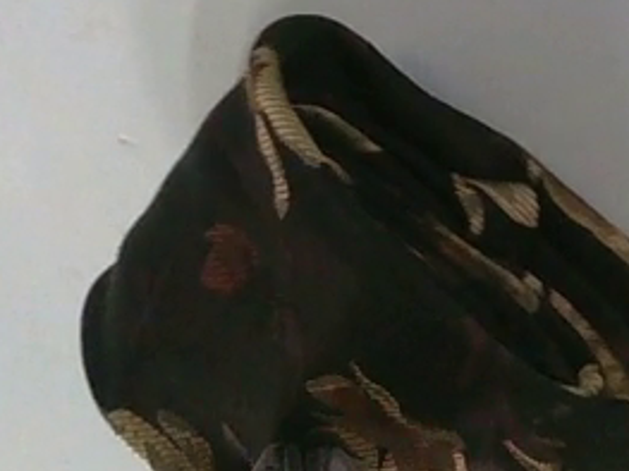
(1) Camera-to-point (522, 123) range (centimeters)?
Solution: 17.4
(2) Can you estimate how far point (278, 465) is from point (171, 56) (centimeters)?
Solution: 10.1
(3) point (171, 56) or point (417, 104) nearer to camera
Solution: point (417, 104)
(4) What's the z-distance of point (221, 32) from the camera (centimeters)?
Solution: 19.8
